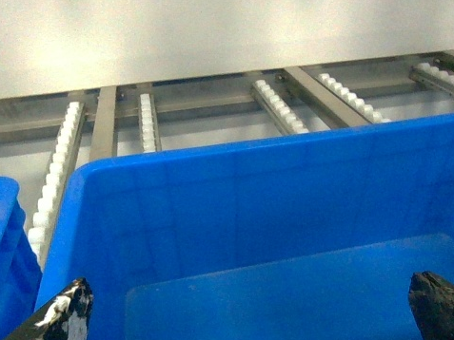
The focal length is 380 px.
How far should the end effector advance along its axis to be level with the blue box at (247, 267)? Tell me briefly. 265 millimetres from the fingertips.
